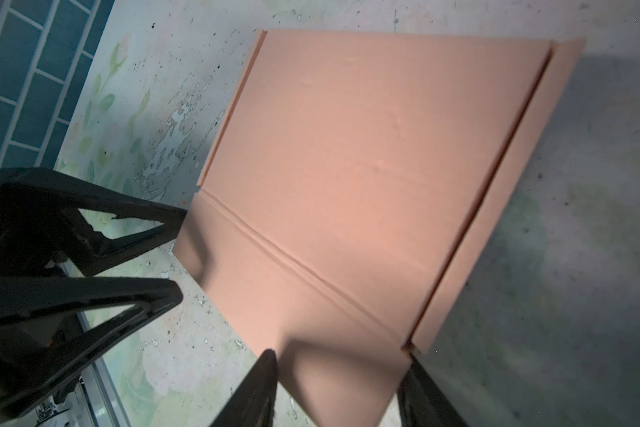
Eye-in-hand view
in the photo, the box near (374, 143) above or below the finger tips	above
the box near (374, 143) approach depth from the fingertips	36 mm
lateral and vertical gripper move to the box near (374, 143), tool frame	right: 18 mm, up: 71 mm
